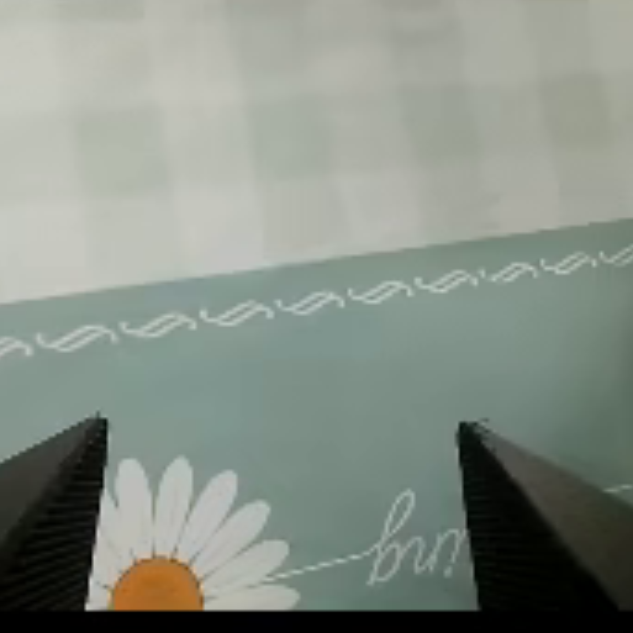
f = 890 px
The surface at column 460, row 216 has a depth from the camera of 43.3 cm.
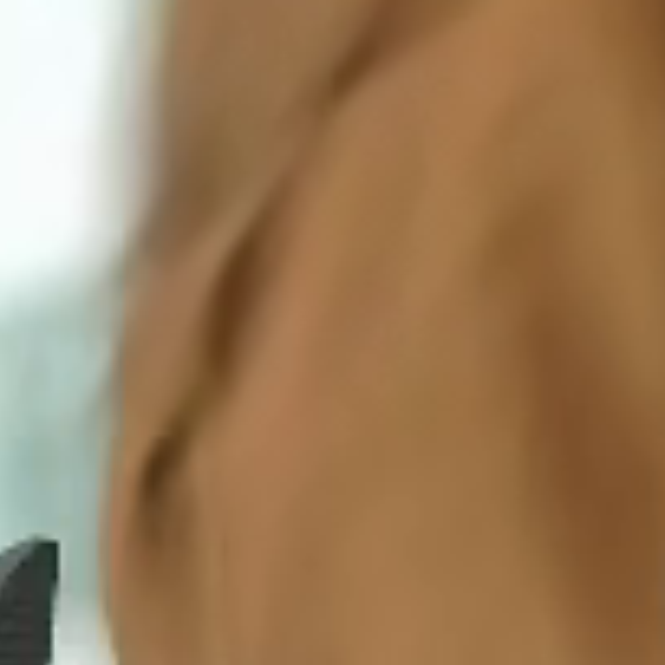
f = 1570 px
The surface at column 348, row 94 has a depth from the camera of 29.0 cm.
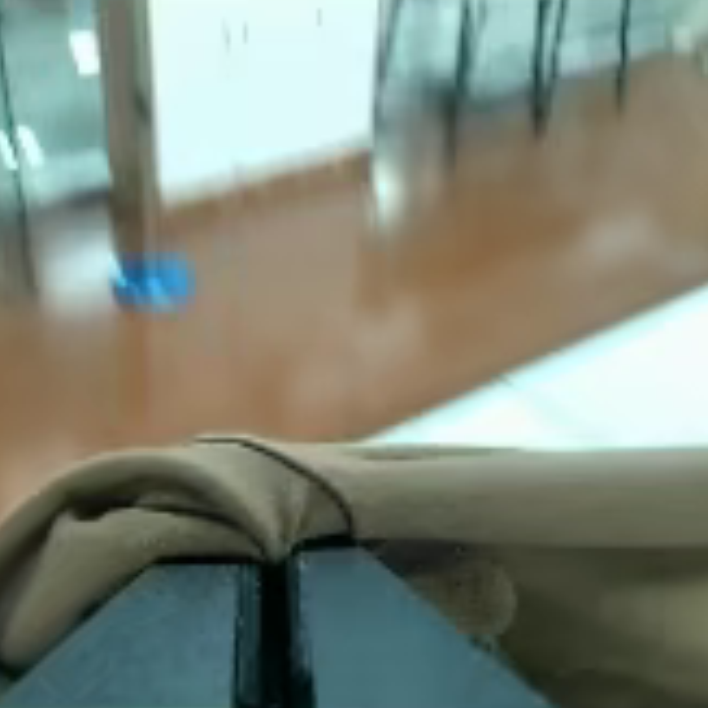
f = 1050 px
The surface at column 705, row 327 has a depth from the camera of 136.9 cm.
